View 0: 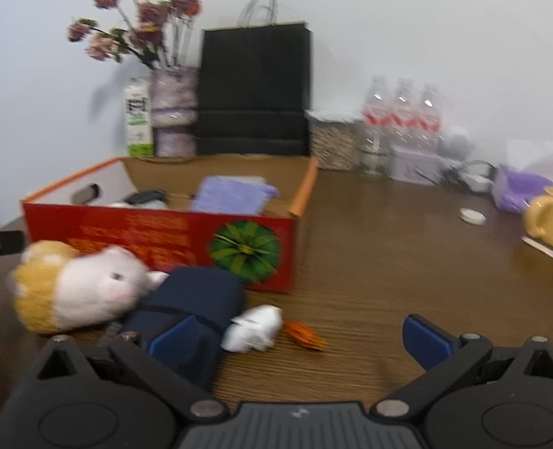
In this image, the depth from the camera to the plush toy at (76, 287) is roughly 7.6 inches.
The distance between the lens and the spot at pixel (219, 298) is 8.6 inches.
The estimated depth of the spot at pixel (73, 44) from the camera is 31.5 inches.
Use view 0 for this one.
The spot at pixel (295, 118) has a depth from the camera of 25.4 inches.
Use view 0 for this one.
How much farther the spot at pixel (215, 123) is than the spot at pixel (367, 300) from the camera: 17.2 inches.
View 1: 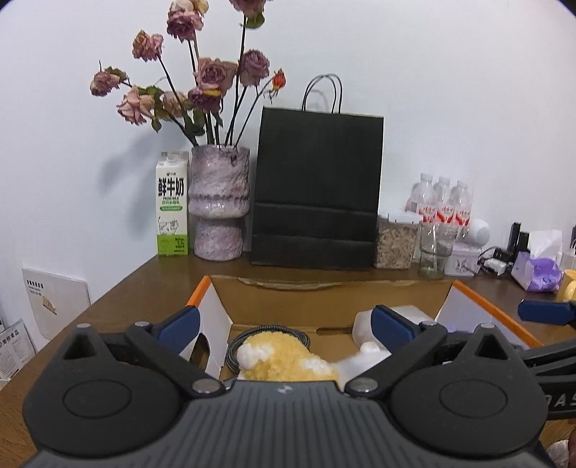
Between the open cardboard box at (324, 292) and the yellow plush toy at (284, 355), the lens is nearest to the yellow plush toy.
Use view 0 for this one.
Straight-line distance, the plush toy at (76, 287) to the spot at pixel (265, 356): 5.8 inches.
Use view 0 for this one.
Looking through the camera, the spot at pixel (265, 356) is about 7.9 inches away.
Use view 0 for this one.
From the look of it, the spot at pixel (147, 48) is 25.7 inches from the camera.
